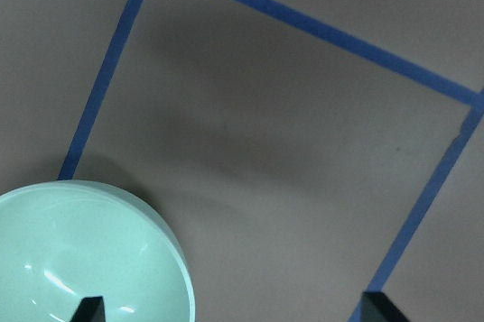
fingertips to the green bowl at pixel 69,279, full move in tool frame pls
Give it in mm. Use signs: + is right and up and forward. -105, -48, 135
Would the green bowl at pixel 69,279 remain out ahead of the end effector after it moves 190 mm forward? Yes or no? No.
